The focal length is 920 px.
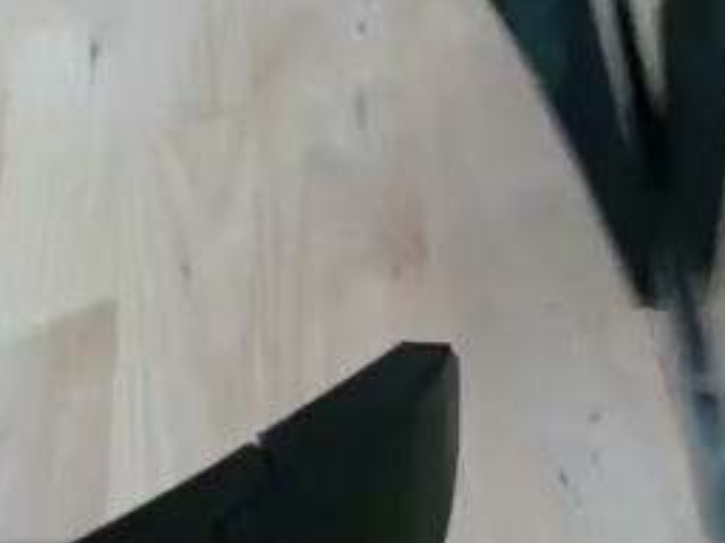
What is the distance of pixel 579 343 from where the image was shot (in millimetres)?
189

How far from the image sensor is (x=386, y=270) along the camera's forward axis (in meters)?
0.223

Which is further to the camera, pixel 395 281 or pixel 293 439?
pixel 395 281

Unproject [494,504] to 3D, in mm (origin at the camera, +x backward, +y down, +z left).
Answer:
(-188, 47, -27)

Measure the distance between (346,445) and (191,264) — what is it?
184 millimetres

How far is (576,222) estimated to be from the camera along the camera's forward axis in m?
0.200

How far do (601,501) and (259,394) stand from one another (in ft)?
0.292

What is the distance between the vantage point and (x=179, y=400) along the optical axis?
0.241 m

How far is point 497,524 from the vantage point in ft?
0.610

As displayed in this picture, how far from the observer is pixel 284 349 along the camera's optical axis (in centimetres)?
23.0

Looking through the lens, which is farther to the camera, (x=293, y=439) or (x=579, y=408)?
(x=579, y=408)

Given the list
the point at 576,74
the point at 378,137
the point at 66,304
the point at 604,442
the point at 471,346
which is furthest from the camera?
the point at 66,304

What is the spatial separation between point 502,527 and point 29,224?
0.178m

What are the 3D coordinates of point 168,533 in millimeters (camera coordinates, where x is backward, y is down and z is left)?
(-67, 17, 12)

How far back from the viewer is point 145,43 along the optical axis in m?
0.302

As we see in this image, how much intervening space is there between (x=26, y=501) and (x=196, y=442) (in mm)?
50

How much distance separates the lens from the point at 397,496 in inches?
3.33

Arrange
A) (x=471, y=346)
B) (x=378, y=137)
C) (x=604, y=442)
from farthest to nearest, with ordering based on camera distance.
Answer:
(x=378, y=137)
(x=471, y=346)
(x=604, y=442)

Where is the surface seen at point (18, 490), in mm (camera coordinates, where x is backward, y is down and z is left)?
(-258, 54, 83)

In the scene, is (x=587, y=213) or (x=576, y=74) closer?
(x=576, y=74)

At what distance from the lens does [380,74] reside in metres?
0.246

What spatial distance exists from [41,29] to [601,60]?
25.6cm

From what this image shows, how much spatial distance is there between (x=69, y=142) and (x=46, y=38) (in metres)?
0.050
